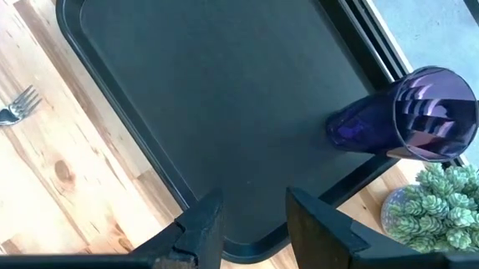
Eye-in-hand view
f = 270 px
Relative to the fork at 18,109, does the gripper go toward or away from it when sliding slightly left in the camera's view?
Toward
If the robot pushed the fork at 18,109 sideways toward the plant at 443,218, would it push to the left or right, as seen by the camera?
Right
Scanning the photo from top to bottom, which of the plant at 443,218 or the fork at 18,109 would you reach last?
The plant
